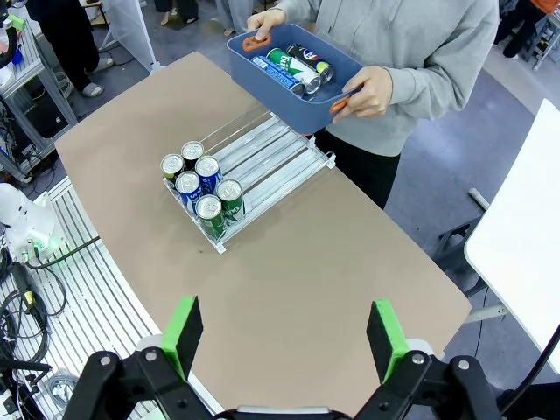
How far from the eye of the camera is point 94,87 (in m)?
1.947

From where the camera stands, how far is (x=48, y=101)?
167.7cm

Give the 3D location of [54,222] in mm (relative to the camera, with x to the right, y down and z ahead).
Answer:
(-731, 14, 840)

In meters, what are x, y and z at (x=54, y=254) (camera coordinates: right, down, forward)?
(-0.715, 0.114, 0.817)

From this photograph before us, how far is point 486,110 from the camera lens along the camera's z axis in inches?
87.16

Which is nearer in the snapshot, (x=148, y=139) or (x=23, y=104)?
(x=148, y=139)

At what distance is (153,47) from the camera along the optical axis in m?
2.250

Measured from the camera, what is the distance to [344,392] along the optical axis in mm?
603

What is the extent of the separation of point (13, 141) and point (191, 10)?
1.802 meters

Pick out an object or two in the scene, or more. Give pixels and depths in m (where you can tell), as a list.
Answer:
- clear-plastic dispenser (266, 158)
- dark blue tub (262, 66): 0.618 m

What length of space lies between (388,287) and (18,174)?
86.70 inches

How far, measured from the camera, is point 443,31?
0.498 m

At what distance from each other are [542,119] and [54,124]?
2.717 m

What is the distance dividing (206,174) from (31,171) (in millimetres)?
1895

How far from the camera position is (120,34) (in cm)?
205.0

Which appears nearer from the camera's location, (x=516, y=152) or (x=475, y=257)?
(x=475, y=257)

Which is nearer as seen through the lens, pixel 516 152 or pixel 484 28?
pixel 484 28

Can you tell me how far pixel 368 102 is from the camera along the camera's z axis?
1.771 feet
